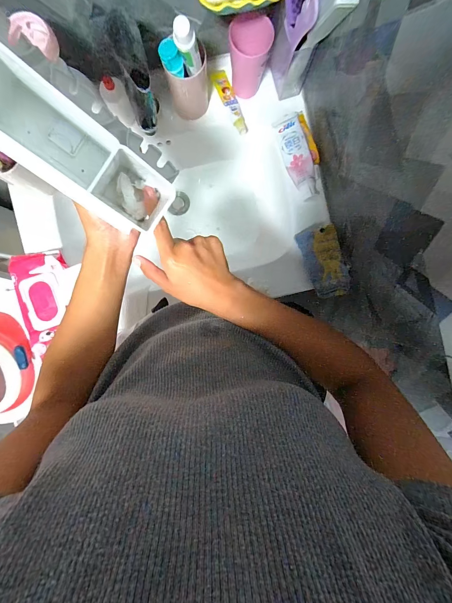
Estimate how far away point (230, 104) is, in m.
0.520
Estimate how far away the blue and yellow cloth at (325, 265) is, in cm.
49.8
